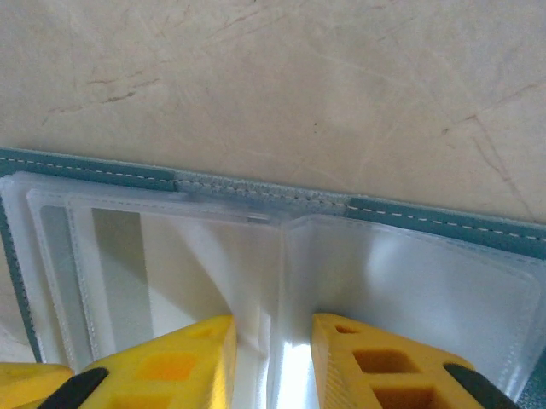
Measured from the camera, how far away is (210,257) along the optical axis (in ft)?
0.296

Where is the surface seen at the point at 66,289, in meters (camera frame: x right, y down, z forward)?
(-0.066, 0.027, 0.109)

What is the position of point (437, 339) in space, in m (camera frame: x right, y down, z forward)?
(0.042, 0.034, 0.084)

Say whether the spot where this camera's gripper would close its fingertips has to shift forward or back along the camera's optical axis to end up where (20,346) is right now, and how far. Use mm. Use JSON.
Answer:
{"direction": "forward", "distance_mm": 43}

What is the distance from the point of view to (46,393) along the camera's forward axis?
0.100m

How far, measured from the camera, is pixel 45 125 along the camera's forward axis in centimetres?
9.2

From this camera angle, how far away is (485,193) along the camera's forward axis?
7.1 centimetres

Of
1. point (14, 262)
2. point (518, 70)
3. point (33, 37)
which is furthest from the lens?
point (14, 262)

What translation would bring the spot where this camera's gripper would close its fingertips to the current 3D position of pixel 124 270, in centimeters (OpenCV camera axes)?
(-4.5, -1.6, 0.7)

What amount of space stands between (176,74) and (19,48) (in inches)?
1.73

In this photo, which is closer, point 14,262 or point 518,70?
point 518,70

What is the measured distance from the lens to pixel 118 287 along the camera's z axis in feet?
0.338

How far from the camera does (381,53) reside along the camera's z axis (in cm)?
6.6

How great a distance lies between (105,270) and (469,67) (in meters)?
0.107

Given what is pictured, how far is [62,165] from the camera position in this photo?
94mm

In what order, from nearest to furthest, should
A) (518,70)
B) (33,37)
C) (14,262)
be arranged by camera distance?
(518,70) < (33,37) < (14,262)

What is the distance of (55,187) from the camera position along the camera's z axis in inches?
3.71

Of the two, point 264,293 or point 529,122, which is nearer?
point 529,122

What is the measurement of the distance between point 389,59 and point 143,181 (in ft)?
0.217

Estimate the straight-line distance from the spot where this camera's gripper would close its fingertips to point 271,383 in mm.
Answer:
23

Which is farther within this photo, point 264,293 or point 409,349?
point 264,293

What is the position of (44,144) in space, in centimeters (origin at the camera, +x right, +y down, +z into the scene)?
(-6.4, -1.7, 9.4)

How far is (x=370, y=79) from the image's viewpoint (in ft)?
0.224

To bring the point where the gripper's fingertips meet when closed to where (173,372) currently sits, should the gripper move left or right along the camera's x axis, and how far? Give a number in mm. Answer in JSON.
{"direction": "left", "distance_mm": 22}

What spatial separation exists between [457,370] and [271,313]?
4.7 centimetres

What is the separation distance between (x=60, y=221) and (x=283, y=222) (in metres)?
0.067

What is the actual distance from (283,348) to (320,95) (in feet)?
0.230
